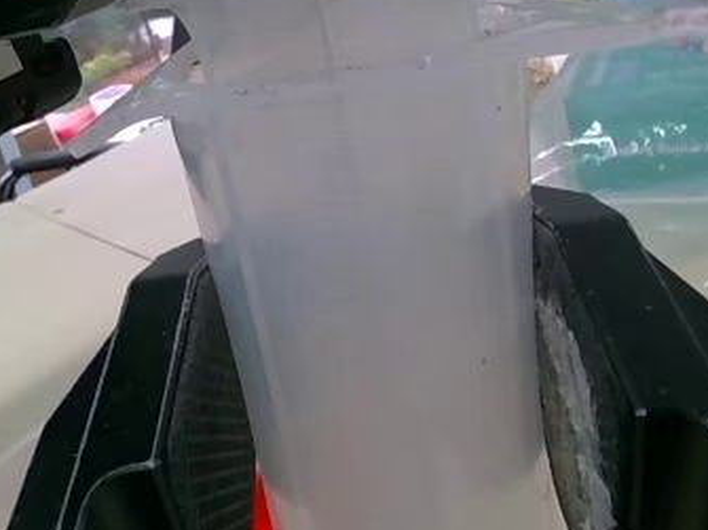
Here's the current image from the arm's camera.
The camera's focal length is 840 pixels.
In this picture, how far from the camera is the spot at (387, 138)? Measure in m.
Looks like 0.07 m.

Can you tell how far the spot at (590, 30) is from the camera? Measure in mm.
Looks like 76 mm.

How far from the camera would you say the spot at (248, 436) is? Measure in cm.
About 9 cm.

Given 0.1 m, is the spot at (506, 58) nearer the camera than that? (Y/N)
Y

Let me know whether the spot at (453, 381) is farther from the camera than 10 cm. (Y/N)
N

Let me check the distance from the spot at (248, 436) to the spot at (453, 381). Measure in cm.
About 2 cm.

